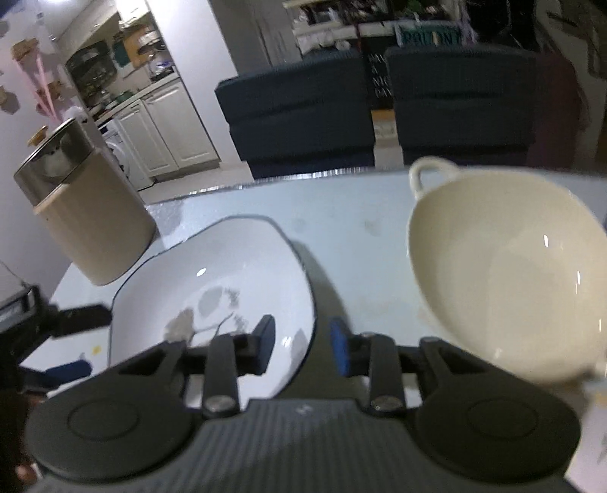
Check which of the point at 286,109 and the cream two-handled bowl seen at 512,273 is farther from the camera.
Options: the cream two-handled bowl seen at 512,273 | the point at 286,109
the point at 286,109
Check which of the point at 364,19 and the point at 461,259 is farther from the camera.
Options: the point at 461,259 | the point at 364,19
the point at 364,19
Check which of the point at 431,131 and the point at 86,95 is farther from the camera.
Options: the point at 86,95 | the point at 431,131
the point at 86,95
Check which of the point at 448,267 and the point at 189,62 is farther from the camera.
Options: the point at 448,267 | the point at 189,62
the point at 189,62
Not the pixel distance, the real one: how far is the cream two-handled bowl seen at 512,273 from the point at 431,131?
Options: 504 mm | 318 mm | 201 mm
504 mm
